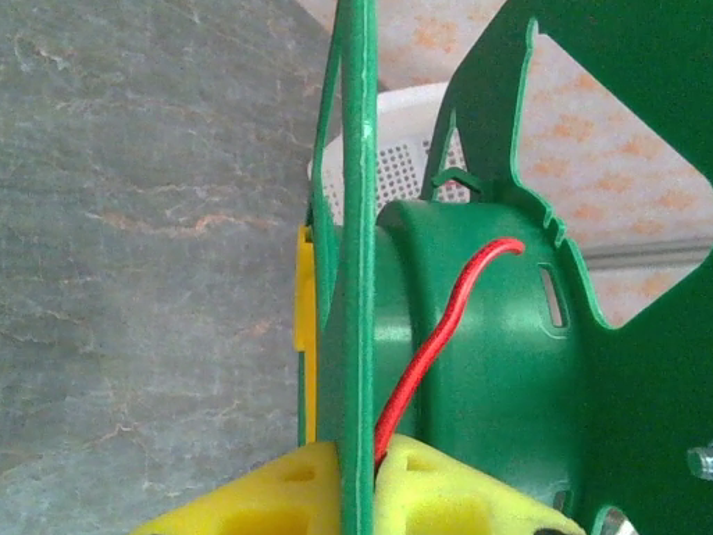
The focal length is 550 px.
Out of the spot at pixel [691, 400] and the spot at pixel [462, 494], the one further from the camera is the spot at pixel [691, 400].
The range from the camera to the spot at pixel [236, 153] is 52.1 cm.
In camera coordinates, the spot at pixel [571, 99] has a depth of 64.3 cm.
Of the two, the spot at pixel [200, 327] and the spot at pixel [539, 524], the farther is the spot at pixel [200, 327].
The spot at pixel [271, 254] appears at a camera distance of 54.1 cm.
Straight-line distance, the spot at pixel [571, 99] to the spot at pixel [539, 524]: 66.5 cm.
